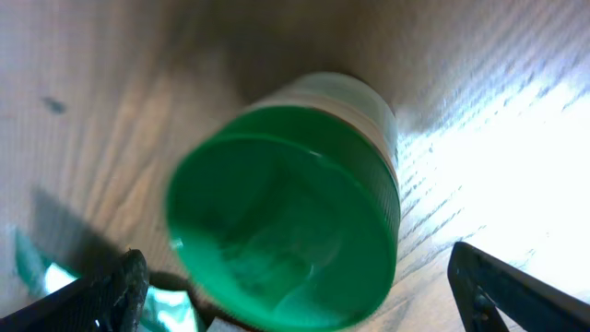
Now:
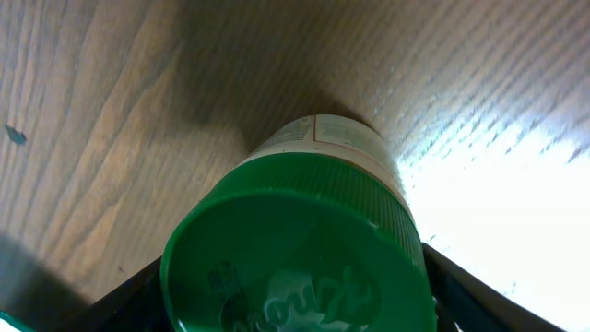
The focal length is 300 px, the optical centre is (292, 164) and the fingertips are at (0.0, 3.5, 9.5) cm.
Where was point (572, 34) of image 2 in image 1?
out of view
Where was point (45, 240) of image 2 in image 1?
[90, 202]
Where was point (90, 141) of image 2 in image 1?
[122, 107]
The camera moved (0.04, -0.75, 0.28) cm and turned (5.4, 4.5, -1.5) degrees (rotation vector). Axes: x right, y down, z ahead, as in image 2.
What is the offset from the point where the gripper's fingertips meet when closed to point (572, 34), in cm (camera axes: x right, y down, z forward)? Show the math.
Same point in image 1: out of view, so can't triangulate
Depth: about 10.5 cm
Right of the camera = (x - centre x) * depth / focal length = (572 - 292) * 10.5 / 300 = 9.8 cm
Down from the camera = (y - centre y) * depth / focal length = (34 - 164) * 10.5 / 300 = -4.5 cm
From the fingertips = (right, down, depth) - fingertips = (9.8, -4.5, 10.5) - (0.0, 3.5, 9.5) = (9.8, -8.0, 1.0) cm
If I closed now, would that point be between the fingertips? no
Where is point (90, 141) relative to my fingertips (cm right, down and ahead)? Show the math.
Same point in image 1: (122, 107)
Lens distortion: small
With the camera's turn undone = (122, 107) rotated by (-5.4, -4.5, 1.5) degrees = (93, 129)
Parallax in y = 129 - 141 = -12 px
Pixels from centre = 129 - 164 = -35 px
Depth = (focal length * move down - pixels from centre * move ahead) / parallax = (300 * (-0.75) - (-35) * 0.28) / (-12) = (-225 - (-9.8)) / (-12) = -215.2 / (-12) = 17.9 cm
Right of the camera = (x - centre x) * depth / focal length = (90 - 292) * 17.9 / 300 = -12.1 cm
Down from the camera = (y - centre y) * depth / focal length = (141 - 164) * 17.9 / 300 = -1.4 cm
From the fingertips = (right, down, depth) - fingertips = (-12.1, -1.4, 17.9) - (0.0, 3.5, 9.5) = (-12.1, -4.9, 8.4) cm
If I closed now, would that point be between the fingertips? no
